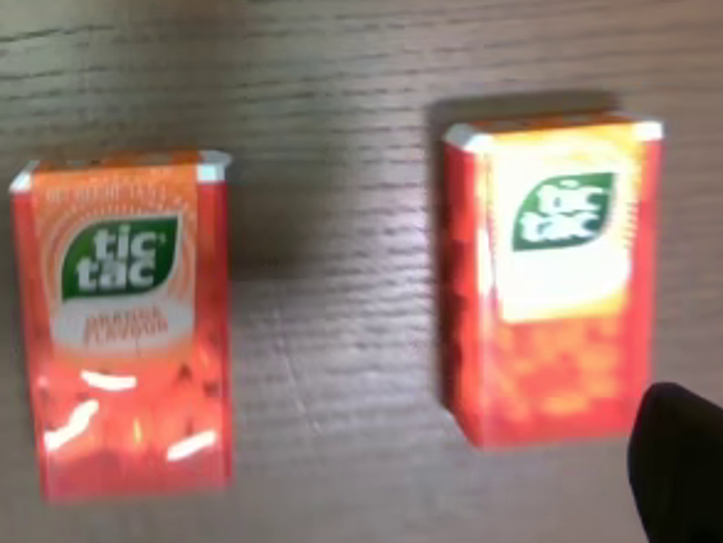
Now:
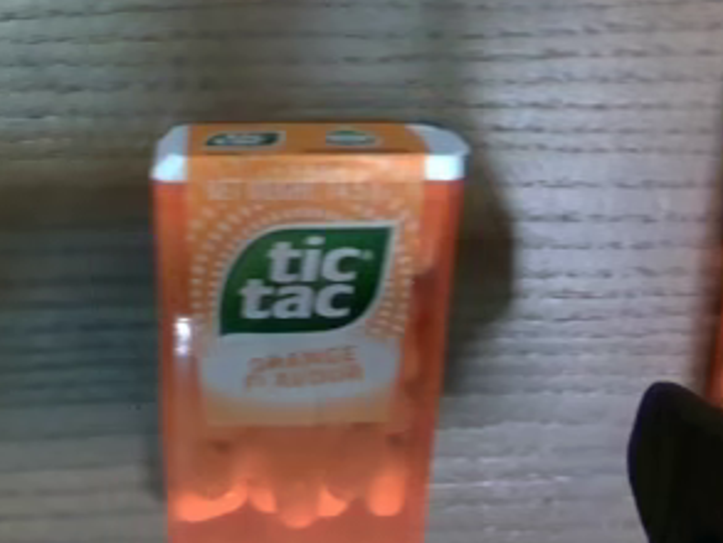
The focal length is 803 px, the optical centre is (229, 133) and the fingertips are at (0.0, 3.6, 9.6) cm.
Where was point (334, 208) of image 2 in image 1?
[135, 205]
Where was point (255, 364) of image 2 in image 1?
[90, 321]
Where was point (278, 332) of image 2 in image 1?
[104, 297]
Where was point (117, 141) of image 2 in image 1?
out of view
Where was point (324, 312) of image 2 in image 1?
[135, 281]
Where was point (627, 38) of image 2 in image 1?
[351, 82]
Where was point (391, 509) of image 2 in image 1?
[203, 430]
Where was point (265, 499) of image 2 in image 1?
[105, 424]
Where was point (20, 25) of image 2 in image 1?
out of view
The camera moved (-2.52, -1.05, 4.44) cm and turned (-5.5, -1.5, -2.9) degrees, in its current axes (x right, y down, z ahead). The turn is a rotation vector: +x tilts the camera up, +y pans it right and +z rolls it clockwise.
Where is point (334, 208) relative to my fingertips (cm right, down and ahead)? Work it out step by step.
In image 1: (135, 205)
Lens distortion: small
With the camera's turn undone = (135, 205) rotated by (5.5, 1.5, 2.9) degrees = (155, 123)
Parallax in x = 155 - 334 = -179 px
Pixels from centre = 155 - 229 = -74 px
Depth = (focal length × move right - pixels from centre × move ahead) / parallax = (803 × (-2.52) - (-74) × 4.44) / (-179) = (-2023.56 - (-328.56)) / (-179) = -1695 / (-179) = 9.5 cm
Right of the camera = (x - centre x) × depth / focal length = (334 - 229) × 9.5 / 803 = 1.2 cm
Down from the camera = (y - centre y) × depth / focal length = (208 - 133) × 9.5 / 803 = 0.9 cm
From the fingertips = (right, down, depth) - fingertips = (1.2, 0.9, 9.5) - (0.0, 3.6, 9.6) = (1.2, -2.7, -0.1) cm
Between the fingers? no
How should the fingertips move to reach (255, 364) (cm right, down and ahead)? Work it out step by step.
In image 1: (90, 321)
Lens distortion: small
With the camera's turn undone = (90, 321) rotated by (5.5, 1.5, 2.9) degrees = (107, 234)
Parallax in x = 107 - 255 = -148 px
Pixels from centre = 107 - 229 = -122 px
Depth = (focal length × move right - pixels from centre × move ahead) / parallax = (803 × (-2.52) - (-122) × 4.44) / (-148) = (-2023.56 - (-541.68)) / (-148) = -1481.88 / (-148) = 10.0 cm
Right of the camera = (x - centre x) × depth / focal length = (255 - 229) × 10.0 / 803 = 0.3 cm
Down from the camera = (y - centre y) × depth / focal length = (364 - 133) × 10.0 / 803 = 2.9 cm
From the fingertips = (right, down, depth) - fingertips = (0.3, 2.9, 10.0) - (0.0, 3.6, 9.6) = (0.3, -0.7, 0.4) cm
Between the fingers? maybe
